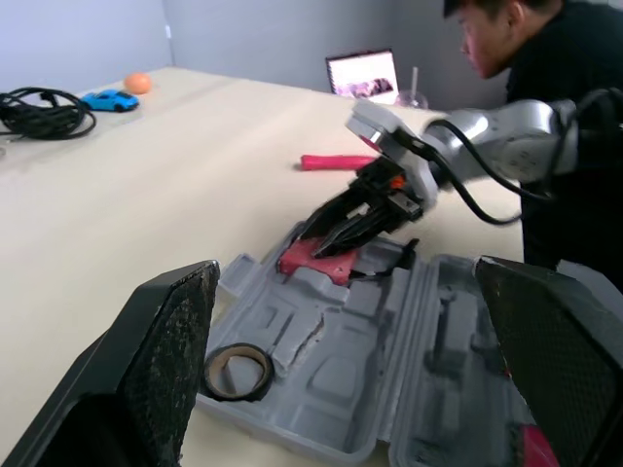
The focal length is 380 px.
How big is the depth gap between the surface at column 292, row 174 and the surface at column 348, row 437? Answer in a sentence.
The range offset of the surface at column 292, row 174 beyond the surface at column 348, row 437 is 26.6 cm.

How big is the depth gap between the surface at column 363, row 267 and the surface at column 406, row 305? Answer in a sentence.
Taking the surface at column 406, row 305 as the reference, the surface at column 363, row 267 is farther away by 4.5 cm.

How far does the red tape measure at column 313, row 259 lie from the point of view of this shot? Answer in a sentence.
The estimated depth of the red tape measure at column 313, row 259 from the camera is 32.2 cm.

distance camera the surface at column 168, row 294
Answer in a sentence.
The range from the camera to the surface at column 168, row 294 is 7.1 cm.

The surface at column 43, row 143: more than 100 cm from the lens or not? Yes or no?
No

